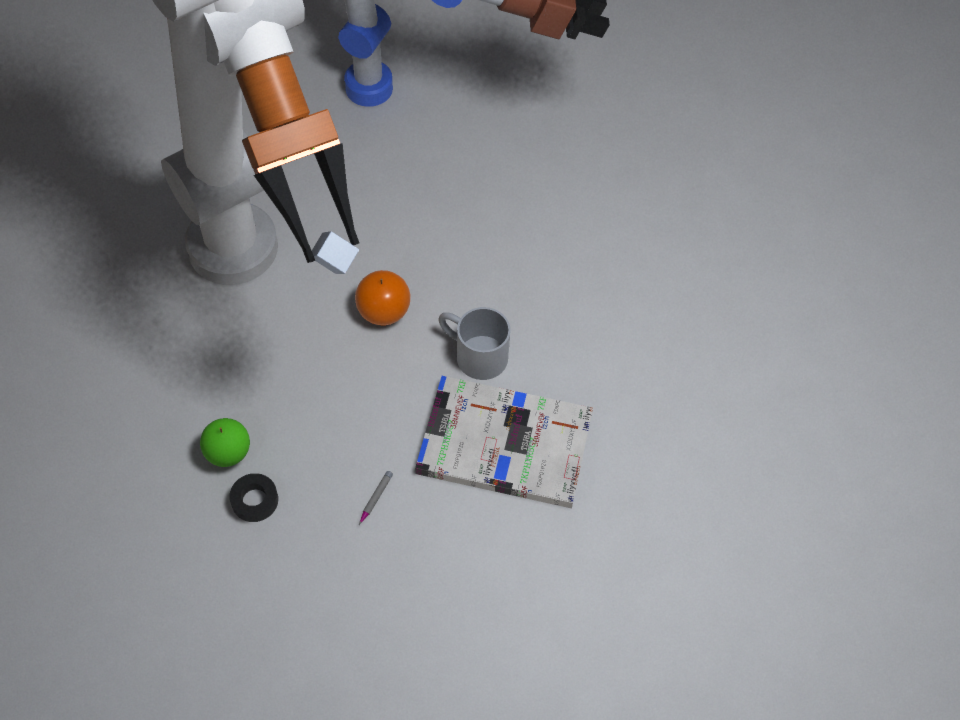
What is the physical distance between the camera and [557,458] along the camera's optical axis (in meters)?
1.73

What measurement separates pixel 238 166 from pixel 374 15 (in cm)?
37.9

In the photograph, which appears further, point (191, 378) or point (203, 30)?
point (191, 378)

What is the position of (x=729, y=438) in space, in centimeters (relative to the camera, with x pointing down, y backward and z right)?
(10.8, -176.9, 34.3)

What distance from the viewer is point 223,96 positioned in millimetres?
1520

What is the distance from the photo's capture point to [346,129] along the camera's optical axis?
6.679 feet

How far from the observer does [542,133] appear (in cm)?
204.1

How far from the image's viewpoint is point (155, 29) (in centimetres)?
213.6

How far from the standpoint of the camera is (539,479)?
1.71 metres

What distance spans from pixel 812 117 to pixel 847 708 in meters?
0.96

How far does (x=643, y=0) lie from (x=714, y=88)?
0.731 feet

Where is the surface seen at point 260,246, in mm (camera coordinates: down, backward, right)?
(-165, -1873, -319)

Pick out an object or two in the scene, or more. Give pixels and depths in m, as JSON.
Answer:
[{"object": "block", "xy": [334, 252], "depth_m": 1.456}, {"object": "pen", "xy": [376, 495], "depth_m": 1.702}]

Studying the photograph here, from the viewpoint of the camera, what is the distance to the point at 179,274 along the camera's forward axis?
6.190 feet

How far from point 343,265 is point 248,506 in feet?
1.31

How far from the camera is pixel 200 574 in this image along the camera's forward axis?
5.415 ft

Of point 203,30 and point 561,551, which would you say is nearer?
point 203,30

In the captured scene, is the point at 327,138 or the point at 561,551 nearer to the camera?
the point at 327,138
